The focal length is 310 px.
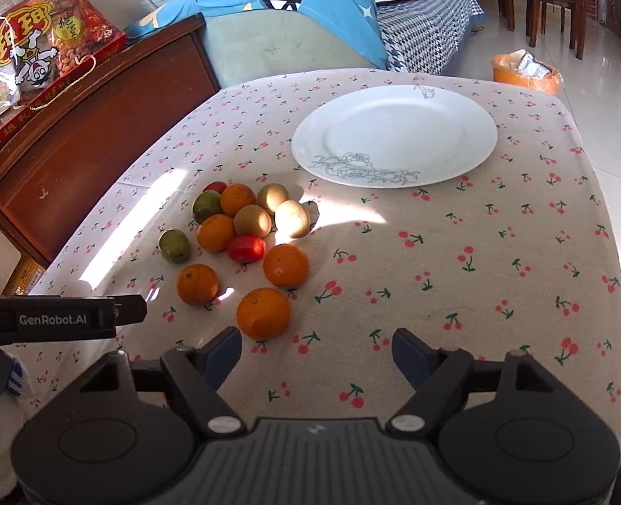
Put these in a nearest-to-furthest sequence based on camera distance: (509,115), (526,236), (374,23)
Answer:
(526,236) < (509,115) < (374,23)

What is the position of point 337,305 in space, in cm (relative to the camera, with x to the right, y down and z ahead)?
(1.7, 3.3, 19.1)

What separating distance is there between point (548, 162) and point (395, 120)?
166 mm

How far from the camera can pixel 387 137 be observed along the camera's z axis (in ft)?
0.947

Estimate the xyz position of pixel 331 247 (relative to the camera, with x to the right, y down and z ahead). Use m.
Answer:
(0.015, -0.003, 0.222)

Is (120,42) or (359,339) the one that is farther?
(120,42)

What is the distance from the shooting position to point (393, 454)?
0.046 metres

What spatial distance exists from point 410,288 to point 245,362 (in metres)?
0.112

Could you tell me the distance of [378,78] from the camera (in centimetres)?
39.0

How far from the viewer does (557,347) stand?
13.2 cm

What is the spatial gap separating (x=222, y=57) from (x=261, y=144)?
0.998ft

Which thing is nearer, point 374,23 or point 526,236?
point 526,236

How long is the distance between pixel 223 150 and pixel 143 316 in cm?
24.7

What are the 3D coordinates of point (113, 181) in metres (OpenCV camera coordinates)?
(-0.308, -0.112, 0.409)

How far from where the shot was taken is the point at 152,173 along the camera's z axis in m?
0.377

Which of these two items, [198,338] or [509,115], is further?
[509,115]

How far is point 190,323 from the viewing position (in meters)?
0.214

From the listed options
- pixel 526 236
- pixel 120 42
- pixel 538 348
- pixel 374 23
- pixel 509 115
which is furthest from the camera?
pixel 120 42

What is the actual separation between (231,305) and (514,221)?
0.215 meters

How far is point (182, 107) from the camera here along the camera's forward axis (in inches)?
19.12

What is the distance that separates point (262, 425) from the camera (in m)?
0.055

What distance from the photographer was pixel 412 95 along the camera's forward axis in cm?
32.4

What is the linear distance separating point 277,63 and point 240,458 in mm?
554
